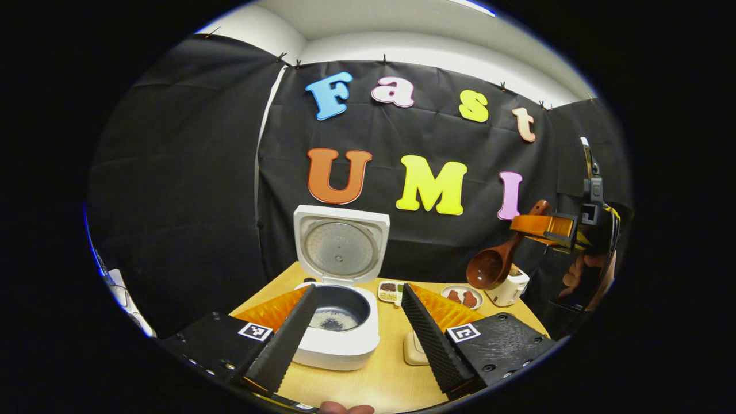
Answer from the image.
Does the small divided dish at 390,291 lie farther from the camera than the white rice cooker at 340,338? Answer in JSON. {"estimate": true}
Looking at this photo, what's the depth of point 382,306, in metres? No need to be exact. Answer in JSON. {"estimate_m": 0.55}
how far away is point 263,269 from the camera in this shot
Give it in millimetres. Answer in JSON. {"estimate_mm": 905}
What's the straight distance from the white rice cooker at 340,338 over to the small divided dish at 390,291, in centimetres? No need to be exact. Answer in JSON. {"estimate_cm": 43}
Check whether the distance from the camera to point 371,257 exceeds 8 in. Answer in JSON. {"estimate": true}
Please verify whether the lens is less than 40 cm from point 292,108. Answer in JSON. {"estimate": false}
